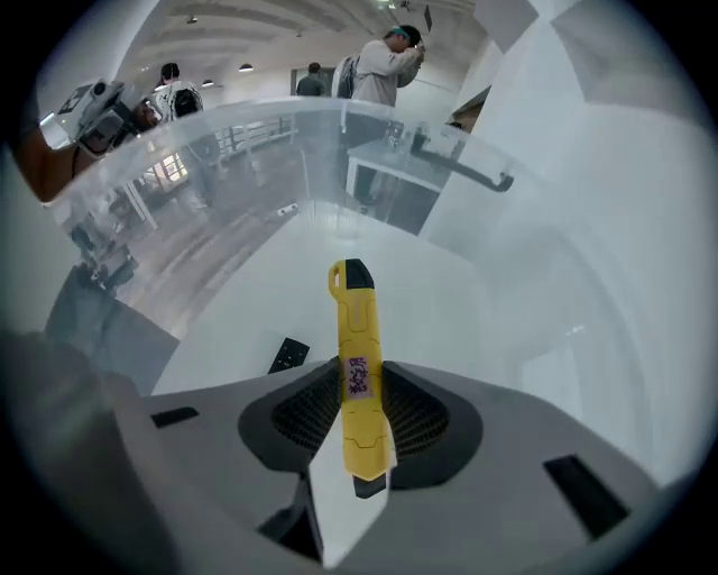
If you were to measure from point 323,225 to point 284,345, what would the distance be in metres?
0.308

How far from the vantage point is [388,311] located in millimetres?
304

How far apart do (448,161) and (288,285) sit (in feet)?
1.176

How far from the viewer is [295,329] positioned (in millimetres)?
269

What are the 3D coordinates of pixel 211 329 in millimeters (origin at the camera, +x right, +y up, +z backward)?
(-269, -83, -243)

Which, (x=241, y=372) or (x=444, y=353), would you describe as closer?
(x=241, y=372)

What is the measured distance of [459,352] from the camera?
0.273m

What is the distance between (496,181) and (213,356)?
1.808ft

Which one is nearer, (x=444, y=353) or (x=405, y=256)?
(x=444, y=353)

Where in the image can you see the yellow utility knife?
(360, 348)

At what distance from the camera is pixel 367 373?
0.098 metres

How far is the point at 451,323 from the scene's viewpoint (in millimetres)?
304

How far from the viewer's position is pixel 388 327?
0.940 ft

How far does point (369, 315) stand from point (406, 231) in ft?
1.270

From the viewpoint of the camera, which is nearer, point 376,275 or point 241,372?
point 241,372

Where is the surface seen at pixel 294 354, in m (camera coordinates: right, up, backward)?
(-0.100, -0.108, -0.238)

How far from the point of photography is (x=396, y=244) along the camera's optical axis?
0.410 m

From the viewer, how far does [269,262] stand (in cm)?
34.1
